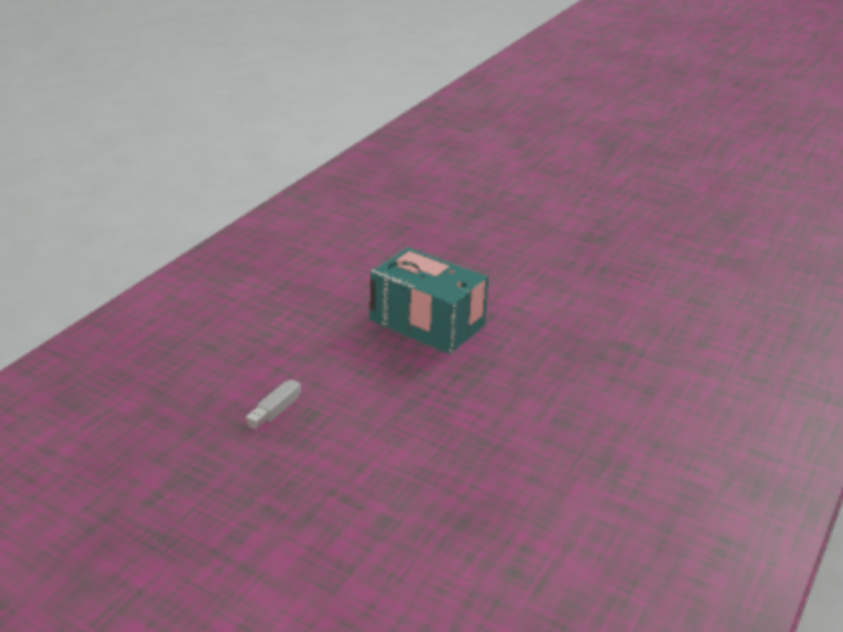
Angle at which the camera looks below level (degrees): 33 deg
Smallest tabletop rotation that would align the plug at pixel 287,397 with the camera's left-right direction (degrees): 60 deg
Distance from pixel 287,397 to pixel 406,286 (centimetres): 11.9 centimetres
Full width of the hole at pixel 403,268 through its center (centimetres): 2.3 centimetres
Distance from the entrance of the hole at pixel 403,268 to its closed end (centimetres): 0.4 centimetres
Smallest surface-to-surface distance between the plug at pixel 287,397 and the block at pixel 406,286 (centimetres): 9.8 centimetres
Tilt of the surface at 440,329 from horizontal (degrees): 90 deg
